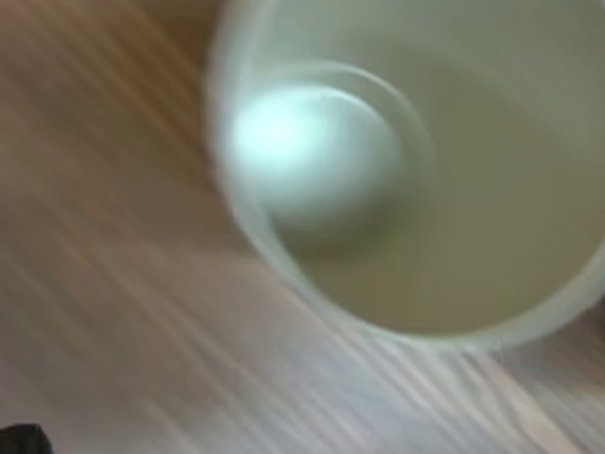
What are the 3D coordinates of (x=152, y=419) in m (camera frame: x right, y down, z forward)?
(-0.048, 0.065, 0.329)

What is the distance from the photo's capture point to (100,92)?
330 millimetres

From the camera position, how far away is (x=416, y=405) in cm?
34.2

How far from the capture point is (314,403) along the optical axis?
0.34m

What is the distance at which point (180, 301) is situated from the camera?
33.1cm

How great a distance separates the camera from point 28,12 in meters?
0.33

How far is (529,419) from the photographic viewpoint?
34.7 centimetres

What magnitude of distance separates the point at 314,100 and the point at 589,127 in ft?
0.42

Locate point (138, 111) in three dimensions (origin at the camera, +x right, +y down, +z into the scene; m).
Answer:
(-0.055, -0.041, 0.331)

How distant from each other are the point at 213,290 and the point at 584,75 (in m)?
0.16

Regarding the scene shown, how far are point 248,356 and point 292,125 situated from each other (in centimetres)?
8.4

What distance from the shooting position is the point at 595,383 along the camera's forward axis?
352 mm

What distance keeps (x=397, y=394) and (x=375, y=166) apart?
0.282 feet

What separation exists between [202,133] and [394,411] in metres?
0.12

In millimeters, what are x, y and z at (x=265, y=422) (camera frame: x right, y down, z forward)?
(-11, 69, 334)

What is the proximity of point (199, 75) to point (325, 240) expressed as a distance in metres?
0.07

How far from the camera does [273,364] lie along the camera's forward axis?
1.100ft

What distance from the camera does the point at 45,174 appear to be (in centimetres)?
32.7
